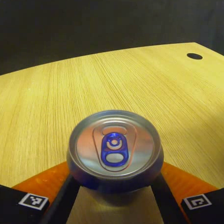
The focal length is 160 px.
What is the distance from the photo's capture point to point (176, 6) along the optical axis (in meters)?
0.37

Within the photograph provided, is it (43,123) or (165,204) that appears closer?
(165,204)

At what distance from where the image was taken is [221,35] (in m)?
0.47

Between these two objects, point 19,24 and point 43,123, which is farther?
point 19,24

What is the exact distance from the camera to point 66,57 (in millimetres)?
490

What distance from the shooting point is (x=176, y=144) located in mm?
224

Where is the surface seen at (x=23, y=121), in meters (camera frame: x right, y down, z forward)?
(-0.178, 0.026, 0.284)

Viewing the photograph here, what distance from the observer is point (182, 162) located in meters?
0.20

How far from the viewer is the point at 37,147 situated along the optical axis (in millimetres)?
237

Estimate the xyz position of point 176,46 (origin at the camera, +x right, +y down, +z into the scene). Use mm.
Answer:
(250, -281, 519)

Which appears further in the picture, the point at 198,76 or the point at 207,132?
the point at 198,76

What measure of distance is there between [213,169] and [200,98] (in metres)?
0.18

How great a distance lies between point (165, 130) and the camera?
9.78 inches

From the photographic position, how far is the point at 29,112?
30.4 centimetres

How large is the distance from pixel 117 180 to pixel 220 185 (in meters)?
0.18

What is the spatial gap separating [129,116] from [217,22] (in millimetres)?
616

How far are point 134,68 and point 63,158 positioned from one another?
317 millimetres
